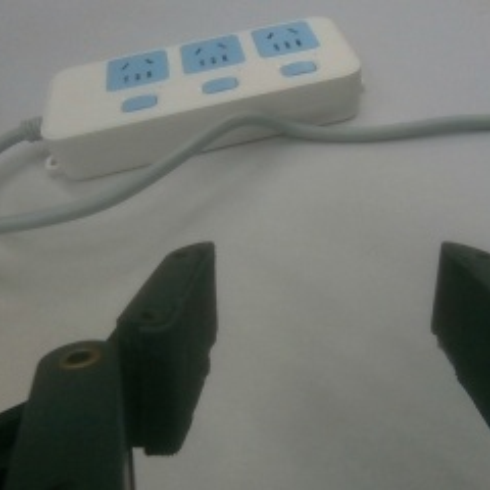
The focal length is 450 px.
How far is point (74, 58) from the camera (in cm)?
32.3
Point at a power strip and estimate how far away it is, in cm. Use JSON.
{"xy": [133, 103], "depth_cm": 22.6}
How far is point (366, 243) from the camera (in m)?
0.194
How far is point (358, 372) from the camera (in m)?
0.159
